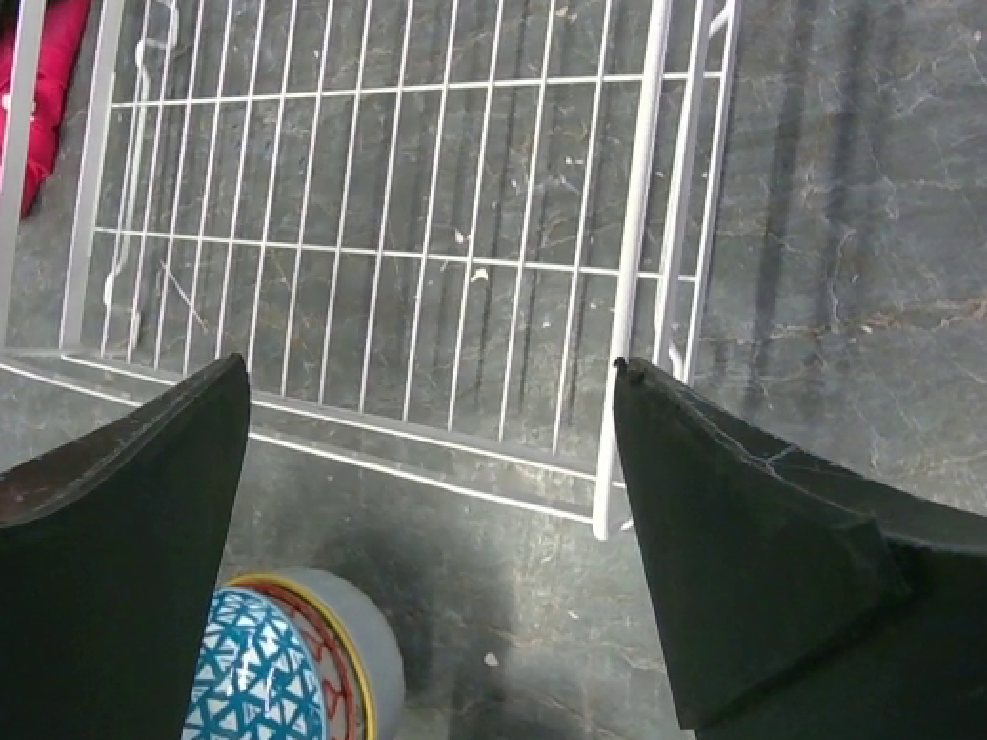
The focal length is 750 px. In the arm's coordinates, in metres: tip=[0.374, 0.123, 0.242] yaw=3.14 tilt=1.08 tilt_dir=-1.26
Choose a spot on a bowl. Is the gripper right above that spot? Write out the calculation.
Bowl: pixel (258, 697)
Spot straight below the gripper: (679, 379)
Gap right in the image ≈ -0.155 m
Gap up in the image ≈ -0.134 m
Image right, in the arm's axes = (cos(yaw), sin(yaw)) = (cos(3.14), sin(3.14)) = (-1.000, 0.002)
Image up, in the arm's axes = (-sin(yaw), cos(yaw)) = (-0.002, -1.000)
Move = gap right · image right + gap up · image up = -0.155 · (-1.000, 0.002) + (-0.134) · (-0.002, -1.000) = (0.155, 0.134) m
New position = tip + move = (0.374, 0.123) + (0.155, 0.134) = (0.529, 0.257) m
Length of the move = √(0.155² + 0.134²) = 0.205 m
Lined up (within 0.02 m)? 0.205 ≥ 0.02, so no
